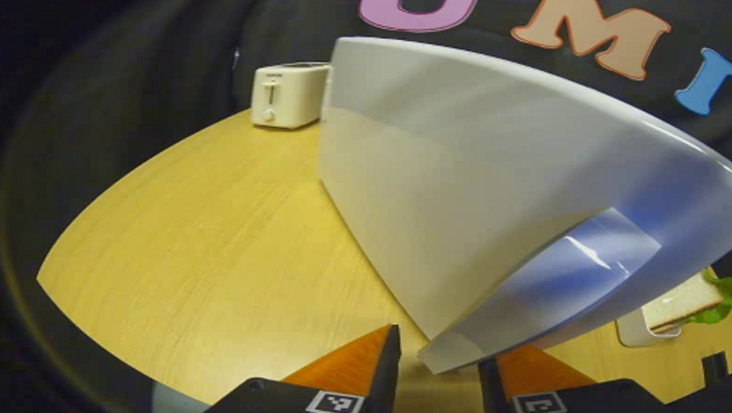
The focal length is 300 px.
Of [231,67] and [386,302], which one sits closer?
[386,302]

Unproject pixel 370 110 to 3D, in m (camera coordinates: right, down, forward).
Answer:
(0.000, -0.074, 0.194)

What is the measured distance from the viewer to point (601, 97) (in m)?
0.057

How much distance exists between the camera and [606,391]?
4.8 cm

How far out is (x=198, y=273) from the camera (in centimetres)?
26.5

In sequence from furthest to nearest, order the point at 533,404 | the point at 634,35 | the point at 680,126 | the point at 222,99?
1. the point at 222,99
2. the point at 680,126
3. the point at 634,35
4. the point at 533,404

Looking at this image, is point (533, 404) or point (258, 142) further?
point (258, 142)

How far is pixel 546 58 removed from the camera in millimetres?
486

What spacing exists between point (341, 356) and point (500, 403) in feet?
0.209

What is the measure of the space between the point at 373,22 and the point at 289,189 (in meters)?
0.502

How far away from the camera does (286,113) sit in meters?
0.548

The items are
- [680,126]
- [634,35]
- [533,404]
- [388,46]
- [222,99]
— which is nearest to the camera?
[533,404]

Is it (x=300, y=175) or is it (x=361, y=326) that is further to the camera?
(x=300, y=175)

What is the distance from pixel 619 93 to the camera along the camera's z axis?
460 mm

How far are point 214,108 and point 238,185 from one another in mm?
520

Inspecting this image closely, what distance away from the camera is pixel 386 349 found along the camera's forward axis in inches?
4.36

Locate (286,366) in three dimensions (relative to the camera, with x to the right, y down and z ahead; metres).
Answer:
(-0.070, 0.135, 0.193)

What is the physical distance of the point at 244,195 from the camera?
373mm

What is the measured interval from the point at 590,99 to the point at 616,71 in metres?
0.689

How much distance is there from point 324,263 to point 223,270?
108 mm

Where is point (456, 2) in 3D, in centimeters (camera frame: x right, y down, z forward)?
(15.2, -50.6, 47.5)

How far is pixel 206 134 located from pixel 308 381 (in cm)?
56.8

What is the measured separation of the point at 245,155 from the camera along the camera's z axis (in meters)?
0.458
